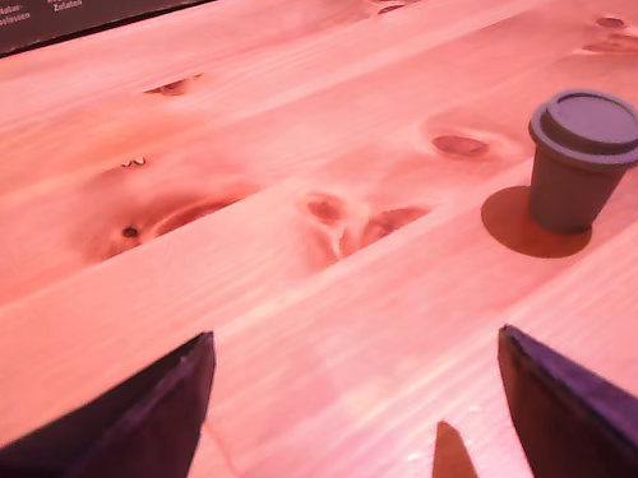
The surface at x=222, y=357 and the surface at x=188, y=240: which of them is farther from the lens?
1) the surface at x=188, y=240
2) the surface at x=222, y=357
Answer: 1
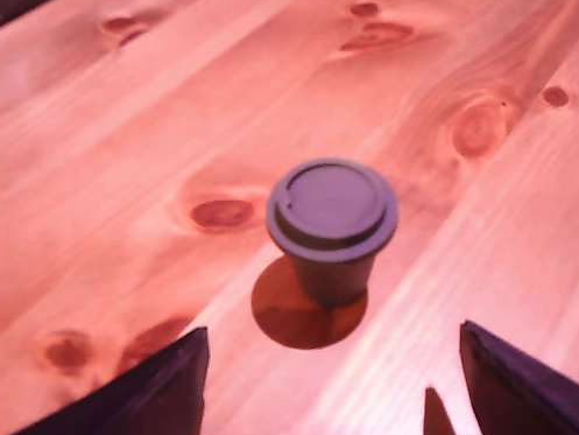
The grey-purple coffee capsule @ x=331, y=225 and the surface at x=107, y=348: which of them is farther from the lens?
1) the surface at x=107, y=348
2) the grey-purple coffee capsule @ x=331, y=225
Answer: 1
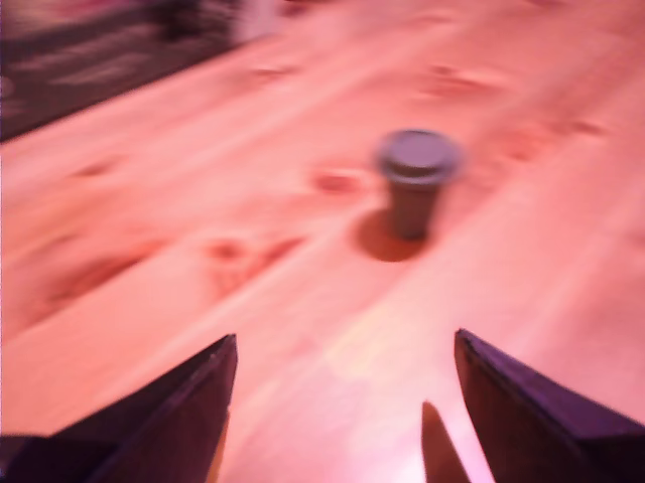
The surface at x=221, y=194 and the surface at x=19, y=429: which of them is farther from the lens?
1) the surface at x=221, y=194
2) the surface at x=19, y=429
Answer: 1
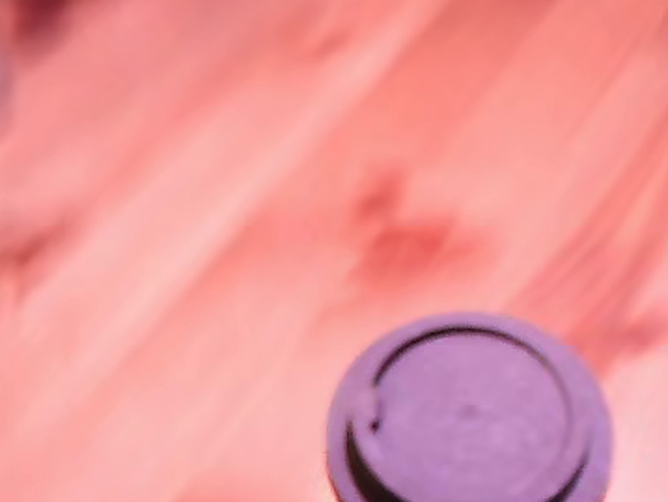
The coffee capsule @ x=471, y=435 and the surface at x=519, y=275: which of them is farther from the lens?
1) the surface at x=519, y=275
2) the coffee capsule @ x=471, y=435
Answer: 1
